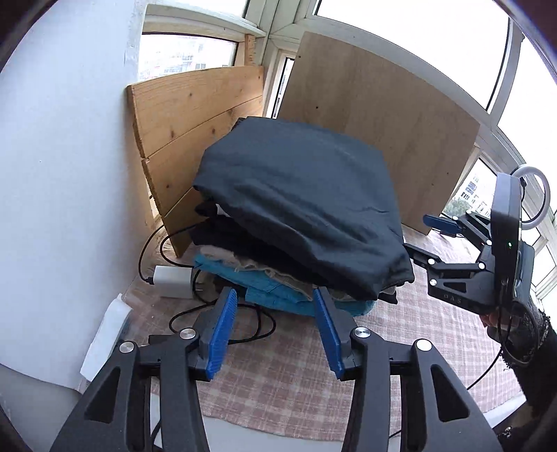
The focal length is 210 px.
- Find out if the spot at [146, 271] is farther than 70 cm from the camera
Return JSON.
- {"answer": false}
- Determine the distance from the spot at [333, 170] to the spot at [278, 151]. (in centimetres) Return JSON.
- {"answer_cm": 7.1}
- Depth of the spot at [278, 151] from the viewer, in centimetres? Return JSON.
- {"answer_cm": 23.6}
- If I'm looking through this camera, how far away is the spot at [333, 170], in centimetres? Return JSON.
- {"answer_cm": 24.7}
- Let me know the depth of the spot at [329, 334]. (in centimetres) Return JSON.
- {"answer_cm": 8.0}
- Let me check the distance from the spot at [146, 271] to the spot at [275, 283]. (in centimetres) Return JSON.
- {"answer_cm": 21.9}
- How far does the camera sit from the spot at [286, 132], in centimetres? Return JSON.
- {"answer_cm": 27.6}
- Given the spot at [225, 109] and the spot at [275, 283], return the one closer to the camera. Return JSON.
- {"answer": "spot at [275, 283]"}
